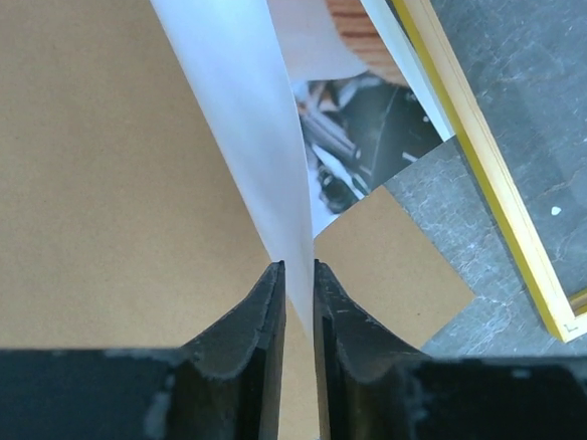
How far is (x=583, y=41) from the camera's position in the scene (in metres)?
0.297

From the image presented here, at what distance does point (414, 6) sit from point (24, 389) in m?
0.306

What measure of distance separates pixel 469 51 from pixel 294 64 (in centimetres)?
12.4

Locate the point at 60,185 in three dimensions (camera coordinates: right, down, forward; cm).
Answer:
(-15.8, -2.3, 29.8)

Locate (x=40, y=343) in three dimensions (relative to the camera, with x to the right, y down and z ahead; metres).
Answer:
(-0.177, 0.086, 0.307)

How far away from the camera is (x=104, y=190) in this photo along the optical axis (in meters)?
0.300

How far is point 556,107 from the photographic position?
0.304 metres

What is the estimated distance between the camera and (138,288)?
307mm

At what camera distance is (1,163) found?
0.294 metres

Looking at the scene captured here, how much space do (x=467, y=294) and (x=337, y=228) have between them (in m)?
0.111

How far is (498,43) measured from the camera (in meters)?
0.299

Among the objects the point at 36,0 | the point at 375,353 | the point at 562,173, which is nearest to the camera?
the point at 375,353

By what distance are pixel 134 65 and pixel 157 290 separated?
0.155 meters

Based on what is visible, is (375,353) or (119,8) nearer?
(375,353)

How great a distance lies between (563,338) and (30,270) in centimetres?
37.9

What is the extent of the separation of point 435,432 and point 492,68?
32.4cm

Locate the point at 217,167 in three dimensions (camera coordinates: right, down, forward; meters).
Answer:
(-0.052, -0.036, 0.303)

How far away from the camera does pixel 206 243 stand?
30.7 centimetres

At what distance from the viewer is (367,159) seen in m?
0.309

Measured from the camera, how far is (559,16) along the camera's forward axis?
296mm

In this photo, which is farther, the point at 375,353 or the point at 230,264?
the point at 230,264

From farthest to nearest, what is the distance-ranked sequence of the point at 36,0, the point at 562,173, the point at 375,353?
the point at 562,173
the point at 36,0
the point at 375,353

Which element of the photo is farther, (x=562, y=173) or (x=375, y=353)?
(x=562, y=173)
